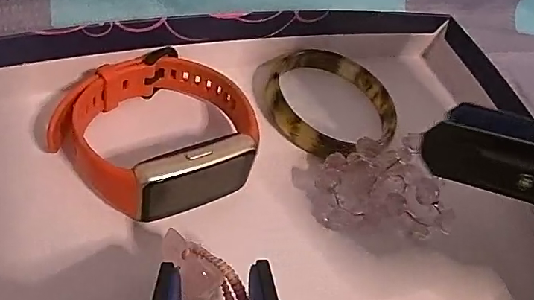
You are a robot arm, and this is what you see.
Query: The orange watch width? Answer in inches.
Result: 2.6 in
